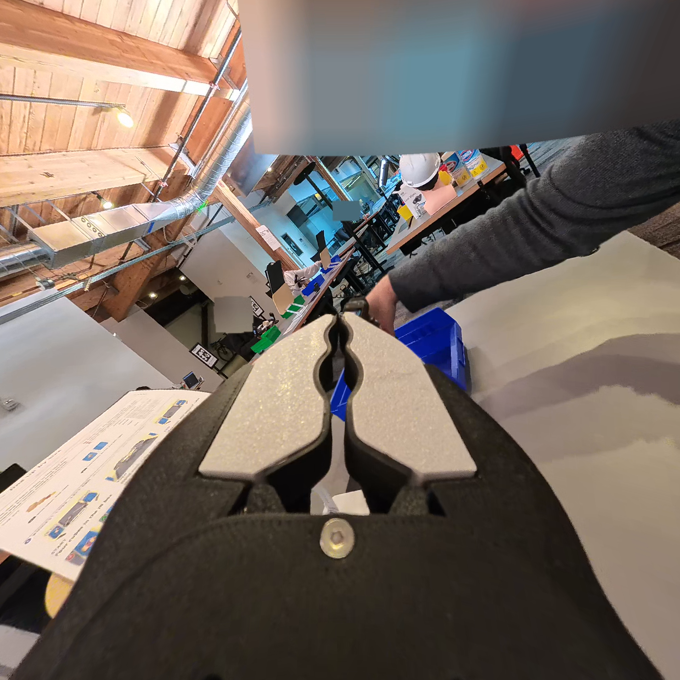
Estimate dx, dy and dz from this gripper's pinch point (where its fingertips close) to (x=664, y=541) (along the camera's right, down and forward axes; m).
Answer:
(0.286, 0.188, 0.109)

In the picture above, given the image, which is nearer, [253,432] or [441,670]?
[441,670]

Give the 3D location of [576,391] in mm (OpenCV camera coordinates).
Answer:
(332, 72, 401)

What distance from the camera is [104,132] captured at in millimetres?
3092

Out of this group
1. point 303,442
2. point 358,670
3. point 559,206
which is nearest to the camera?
point 358,670

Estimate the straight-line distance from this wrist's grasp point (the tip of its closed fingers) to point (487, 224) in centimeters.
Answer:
40.8

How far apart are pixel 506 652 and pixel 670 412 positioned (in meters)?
0.441

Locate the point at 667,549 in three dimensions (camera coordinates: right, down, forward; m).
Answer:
(0.284, 0.182, 0.247)

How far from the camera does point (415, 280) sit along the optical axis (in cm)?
50.7

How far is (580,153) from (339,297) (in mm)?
4482

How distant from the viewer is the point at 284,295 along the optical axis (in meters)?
3.006

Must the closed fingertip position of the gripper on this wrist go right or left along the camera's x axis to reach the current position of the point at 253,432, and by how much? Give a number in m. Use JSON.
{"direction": "left", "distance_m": 0.022}

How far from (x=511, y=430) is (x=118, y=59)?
359.0cm

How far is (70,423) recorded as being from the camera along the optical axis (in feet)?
11.363

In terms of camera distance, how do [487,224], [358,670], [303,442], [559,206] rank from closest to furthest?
1. [358,670]
2. [303,442]
3. [559,206]
4. [487,224]

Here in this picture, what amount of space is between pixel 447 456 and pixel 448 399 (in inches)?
0.77

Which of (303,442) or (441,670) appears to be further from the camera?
(303,442)

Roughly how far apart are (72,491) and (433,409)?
1.812 feet

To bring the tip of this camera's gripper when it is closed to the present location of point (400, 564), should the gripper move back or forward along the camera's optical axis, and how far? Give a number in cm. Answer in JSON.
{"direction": "back", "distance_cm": 9.7}

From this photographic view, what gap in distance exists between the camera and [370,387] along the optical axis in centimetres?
8.5

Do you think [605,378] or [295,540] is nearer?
[295,540]

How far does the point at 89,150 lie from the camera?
10.212ft

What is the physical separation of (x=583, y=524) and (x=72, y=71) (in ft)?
11.355

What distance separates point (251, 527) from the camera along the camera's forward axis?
50mm

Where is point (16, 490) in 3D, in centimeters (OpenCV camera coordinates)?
(-48.5, 22.6, 42.7)

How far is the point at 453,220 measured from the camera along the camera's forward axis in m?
1.839

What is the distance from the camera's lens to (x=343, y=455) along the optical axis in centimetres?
66.4
